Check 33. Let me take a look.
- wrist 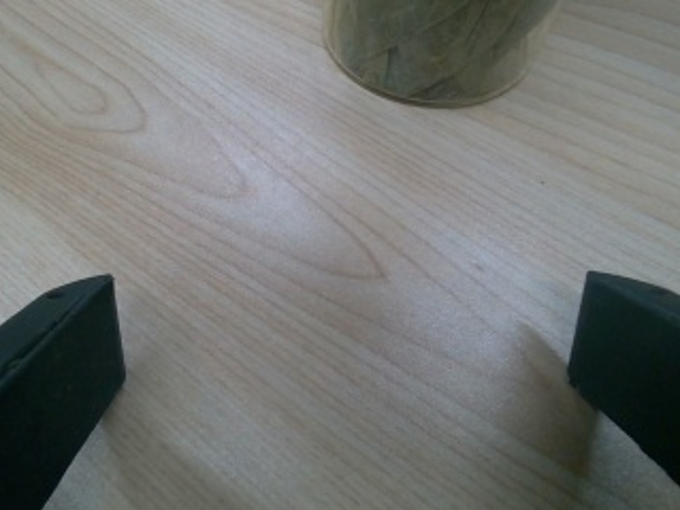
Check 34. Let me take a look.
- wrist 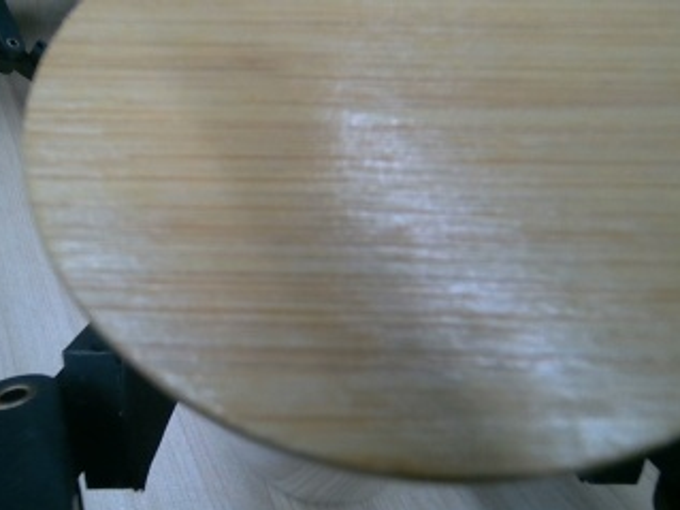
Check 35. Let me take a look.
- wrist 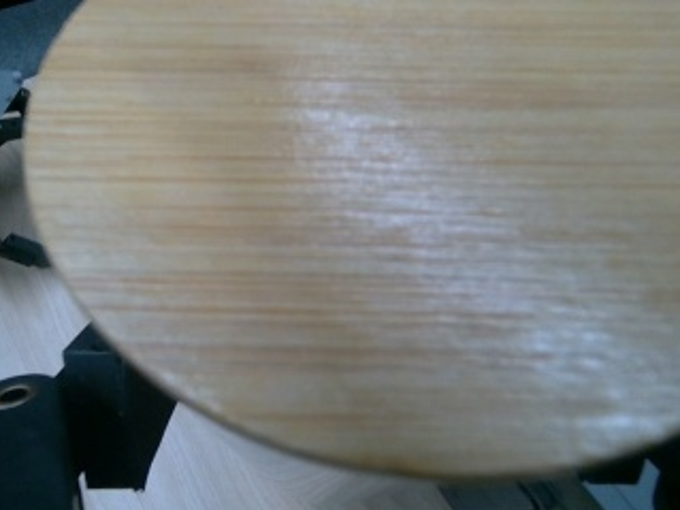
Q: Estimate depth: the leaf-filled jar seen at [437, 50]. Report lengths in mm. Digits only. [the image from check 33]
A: 118
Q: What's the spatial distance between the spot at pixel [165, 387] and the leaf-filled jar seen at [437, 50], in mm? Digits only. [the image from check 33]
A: 102
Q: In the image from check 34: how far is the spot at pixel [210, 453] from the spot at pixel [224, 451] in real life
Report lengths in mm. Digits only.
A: 6
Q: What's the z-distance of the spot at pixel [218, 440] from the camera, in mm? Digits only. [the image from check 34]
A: 172
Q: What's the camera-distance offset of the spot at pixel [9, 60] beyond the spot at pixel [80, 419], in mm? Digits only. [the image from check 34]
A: 134
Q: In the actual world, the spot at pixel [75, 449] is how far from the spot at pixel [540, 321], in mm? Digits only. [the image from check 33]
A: 93
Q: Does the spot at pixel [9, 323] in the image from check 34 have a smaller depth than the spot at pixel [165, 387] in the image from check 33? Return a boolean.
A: False
